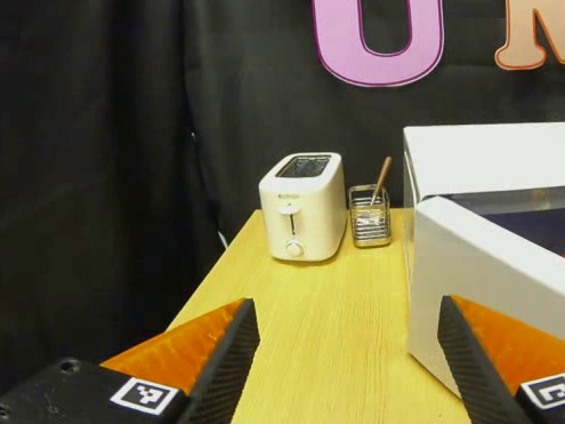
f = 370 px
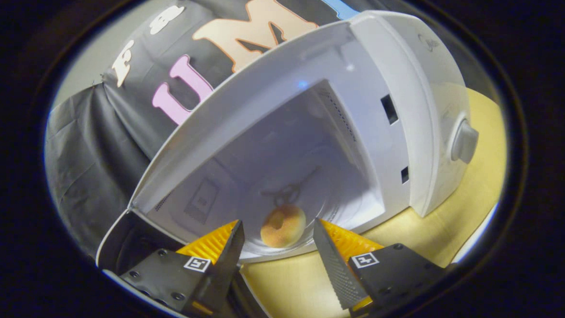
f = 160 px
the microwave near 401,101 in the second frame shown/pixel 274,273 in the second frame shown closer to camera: microwave near 401,101 in the second frame shown
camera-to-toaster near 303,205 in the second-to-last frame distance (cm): 54.9
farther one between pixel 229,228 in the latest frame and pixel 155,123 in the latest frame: pixel 155,123 in the latest frame
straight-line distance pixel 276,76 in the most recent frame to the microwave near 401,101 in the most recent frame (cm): 8.4
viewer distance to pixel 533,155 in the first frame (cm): 31.3
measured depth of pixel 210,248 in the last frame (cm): 8.6
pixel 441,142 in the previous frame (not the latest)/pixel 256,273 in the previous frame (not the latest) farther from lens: pixel 256,273 in the previous frame (not the latest)
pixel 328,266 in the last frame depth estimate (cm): 8.4
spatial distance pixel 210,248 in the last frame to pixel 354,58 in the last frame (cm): 17.2
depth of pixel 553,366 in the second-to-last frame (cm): 8.3
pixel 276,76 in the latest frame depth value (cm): 7.2
